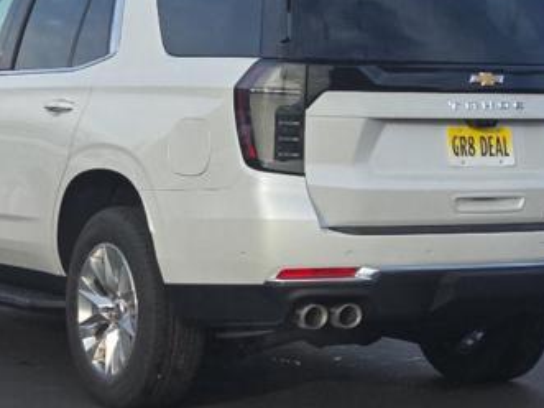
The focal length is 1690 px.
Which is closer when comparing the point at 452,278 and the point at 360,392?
the point at 452,278

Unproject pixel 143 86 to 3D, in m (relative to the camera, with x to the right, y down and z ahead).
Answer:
(-0.51, -0.47, 6.75)

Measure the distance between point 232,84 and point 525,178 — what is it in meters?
1.24

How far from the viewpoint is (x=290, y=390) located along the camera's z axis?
7535 millimetres

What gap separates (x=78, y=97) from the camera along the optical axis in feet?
23.5

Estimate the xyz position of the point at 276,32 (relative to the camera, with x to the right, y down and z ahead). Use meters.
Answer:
(0.02, -0.65, 6.34)

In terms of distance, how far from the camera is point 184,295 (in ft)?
21.2

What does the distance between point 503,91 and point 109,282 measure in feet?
5.84

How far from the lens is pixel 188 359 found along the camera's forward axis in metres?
6.71

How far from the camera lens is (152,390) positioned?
6754 mm

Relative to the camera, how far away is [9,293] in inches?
303

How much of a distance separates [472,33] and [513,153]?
50 cm

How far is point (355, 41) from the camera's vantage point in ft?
21.1

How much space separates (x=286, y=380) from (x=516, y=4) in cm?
207

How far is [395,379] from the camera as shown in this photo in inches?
310

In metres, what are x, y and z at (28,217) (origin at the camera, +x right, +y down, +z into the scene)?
(-1.08, 0.06, 7.51)

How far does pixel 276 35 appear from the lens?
6333 millimetres

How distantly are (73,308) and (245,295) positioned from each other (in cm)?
112

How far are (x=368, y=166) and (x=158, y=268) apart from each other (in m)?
0.94

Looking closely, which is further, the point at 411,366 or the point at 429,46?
the point at 411,366
